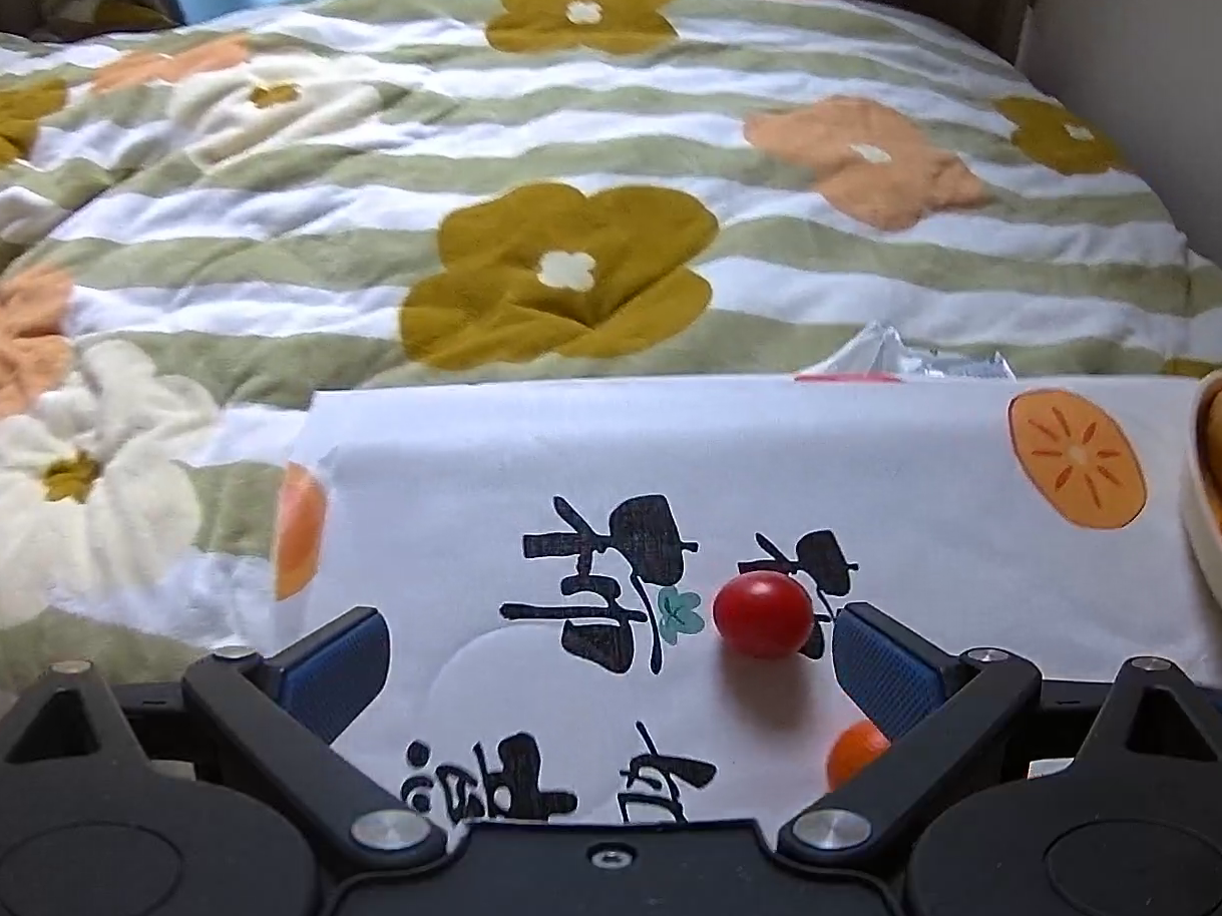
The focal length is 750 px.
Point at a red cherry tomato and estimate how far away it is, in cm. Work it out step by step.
Position in the image: (761, 611)
Opposite edges: (763, 571), (763, 657)
Size in pixels = 657 - 571 = 86 px
True size ≈ 2.9 cm
Depth = focal length · true size / size in pixels = 750 · 2.9 / 86 = 25.3 cm
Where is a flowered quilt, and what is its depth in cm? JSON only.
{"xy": [103, 264], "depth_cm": 62.4}
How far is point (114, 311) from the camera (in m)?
0.59
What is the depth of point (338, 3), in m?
0.92
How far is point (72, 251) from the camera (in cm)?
62.8
